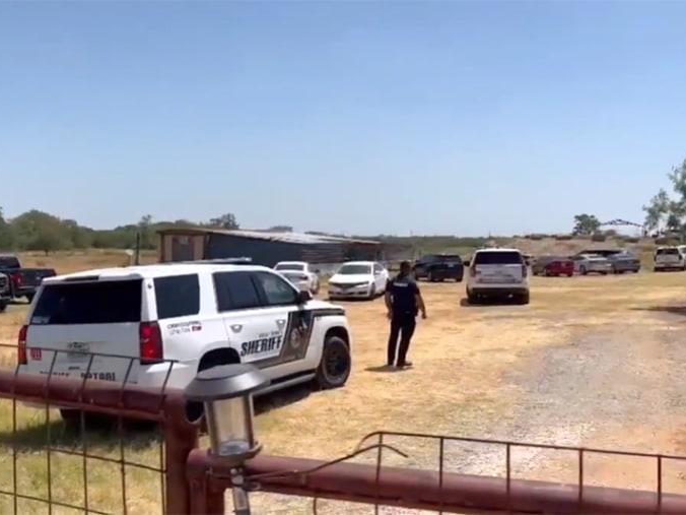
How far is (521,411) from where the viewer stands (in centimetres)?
1025

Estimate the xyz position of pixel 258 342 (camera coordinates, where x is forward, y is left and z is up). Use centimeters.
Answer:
(986, 103, -104)

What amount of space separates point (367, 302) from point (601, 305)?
8514 millimetres

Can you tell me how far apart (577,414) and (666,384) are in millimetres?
2865

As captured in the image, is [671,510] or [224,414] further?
[224,414]

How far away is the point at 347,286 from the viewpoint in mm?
31578

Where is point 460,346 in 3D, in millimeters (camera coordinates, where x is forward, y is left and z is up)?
(16816, -2433, -1854)

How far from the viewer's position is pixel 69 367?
28.5ft

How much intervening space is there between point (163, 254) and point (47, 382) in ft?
151

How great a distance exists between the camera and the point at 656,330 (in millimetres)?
19665

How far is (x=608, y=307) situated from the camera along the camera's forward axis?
88.8 feet

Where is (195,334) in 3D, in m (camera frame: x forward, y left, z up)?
(8.93, 1.62, -0.85)

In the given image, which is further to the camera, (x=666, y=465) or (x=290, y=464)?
(x=666, y=465)

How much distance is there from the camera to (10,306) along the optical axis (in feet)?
97.9

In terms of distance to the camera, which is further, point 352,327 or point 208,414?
point 352,327

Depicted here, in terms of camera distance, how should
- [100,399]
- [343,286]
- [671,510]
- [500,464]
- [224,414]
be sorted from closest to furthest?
[671,510] → [224,414] → [100,399] → [500,464] → [343,286]

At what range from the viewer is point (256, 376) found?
2032 millimetres

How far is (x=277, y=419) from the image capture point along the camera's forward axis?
982 centimetres

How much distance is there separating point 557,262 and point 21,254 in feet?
147

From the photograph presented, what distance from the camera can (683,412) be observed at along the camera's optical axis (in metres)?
10.1

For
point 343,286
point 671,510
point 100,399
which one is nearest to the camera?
point 671,510

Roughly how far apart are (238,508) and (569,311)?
24603mm

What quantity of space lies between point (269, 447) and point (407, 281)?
17.7ft
